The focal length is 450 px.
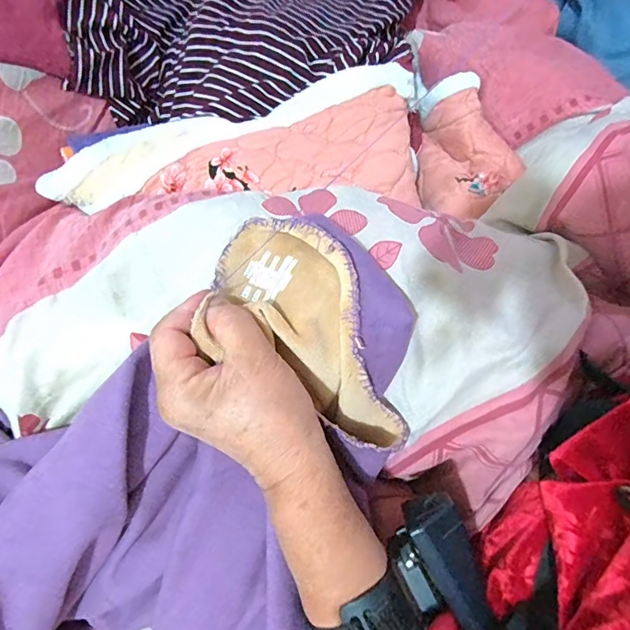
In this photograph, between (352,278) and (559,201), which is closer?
(352,278)

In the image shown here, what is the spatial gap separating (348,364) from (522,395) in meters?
0.117

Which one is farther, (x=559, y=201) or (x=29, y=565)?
(x=559, y=201)

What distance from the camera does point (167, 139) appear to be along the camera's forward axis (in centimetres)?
45.4

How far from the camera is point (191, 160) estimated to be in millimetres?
421

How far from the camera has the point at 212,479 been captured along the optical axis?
27.2 centimetres

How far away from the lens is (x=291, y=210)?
0.329 meters

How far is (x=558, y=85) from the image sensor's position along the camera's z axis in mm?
443

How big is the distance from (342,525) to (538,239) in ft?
0.927

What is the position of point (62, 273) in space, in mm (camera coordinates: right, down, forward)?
(-193, -32, 344)

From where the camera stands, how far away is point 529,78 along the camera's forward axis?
1.498ft

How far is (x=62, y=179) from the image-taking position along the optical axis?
1.444 ft

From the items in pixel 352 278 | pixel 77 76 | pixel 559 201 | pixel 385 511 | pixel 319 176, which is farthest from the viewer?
pixel 77 76

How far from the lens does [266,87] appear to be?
482 mm

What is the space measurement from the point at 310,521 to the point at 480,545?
171mm

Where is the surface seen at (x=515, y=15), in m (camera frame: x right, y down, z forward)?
(0.226, -0.337, 0.506)

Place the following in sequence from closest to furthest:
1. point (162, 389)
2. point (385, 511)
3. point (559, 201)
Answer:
1. point (162, 389)
2. point (385, 511)
3. point (559, 201)

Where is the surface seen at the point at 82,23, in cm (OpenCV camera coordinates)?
(-26.5, -33.2, 51.2)

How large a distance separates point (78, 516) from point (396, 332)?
20.1 centimetres

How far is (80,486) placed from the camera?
242 mm

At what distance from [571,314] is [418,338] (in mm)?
114

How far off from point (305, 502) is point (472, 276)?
7.54 inches

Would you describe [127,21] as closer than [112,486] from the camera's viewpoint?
No
